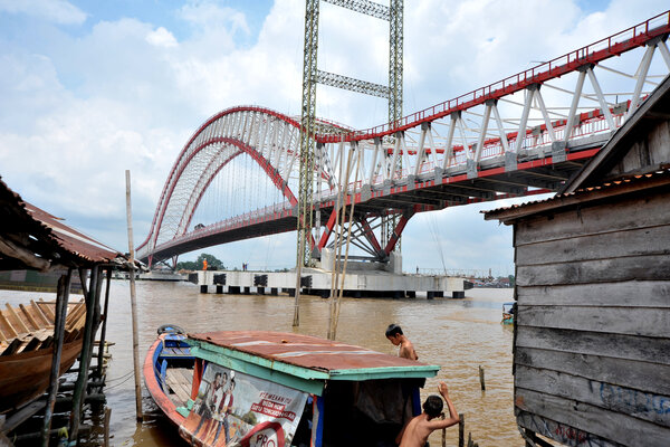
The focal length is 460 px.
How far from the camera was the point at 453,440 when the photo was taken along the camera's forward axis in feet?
24.1

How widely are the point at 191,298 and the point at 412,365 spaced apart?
125ft

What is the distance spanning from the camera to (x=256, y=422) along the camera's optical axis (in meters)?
5.11

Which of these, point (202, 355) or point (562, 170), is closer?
point (202, 355)

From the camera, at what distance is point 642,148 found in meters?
6.31

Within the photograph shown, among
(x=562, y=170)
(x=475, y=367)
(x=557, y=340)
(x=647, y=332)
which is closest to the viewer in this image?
(x=647, y=332)

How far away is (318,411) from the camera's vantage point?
4.53m

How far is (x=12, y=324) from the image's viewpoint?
28.3ft

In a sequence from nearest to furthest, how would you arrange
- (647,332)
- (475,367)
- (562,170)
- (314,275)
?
1. (647,332)
2. (475,367)
3. (562,170)
4. (314,275)

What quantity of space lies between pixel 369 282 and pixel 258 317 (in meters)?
17.7

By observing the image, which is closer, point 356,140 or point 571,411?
point 571,411

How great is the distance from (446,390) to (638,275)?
7.44ft

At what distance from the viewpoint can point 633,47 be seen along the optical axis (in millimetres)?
20984

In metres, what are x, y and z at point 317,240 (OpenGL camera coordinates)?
(-1.77, -1.77, -46.72)

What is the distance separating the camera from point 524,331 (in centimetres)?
562

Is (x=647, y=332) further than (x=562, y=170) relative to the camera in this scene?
No

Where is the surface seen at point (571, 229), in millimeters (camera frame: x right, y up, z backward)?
(2665, -69, -5168)

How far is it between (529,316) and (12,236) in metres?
5.72

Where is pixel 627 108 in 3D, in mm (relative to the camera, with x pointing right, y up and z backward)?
(13986, 5482, -21938)

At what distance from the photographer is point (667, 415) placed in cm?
409

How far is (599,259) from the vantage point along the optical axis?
4828 millimetres

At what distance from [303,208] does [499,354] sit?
2731 centimetres

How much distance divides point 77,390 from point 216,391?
7.54 feet
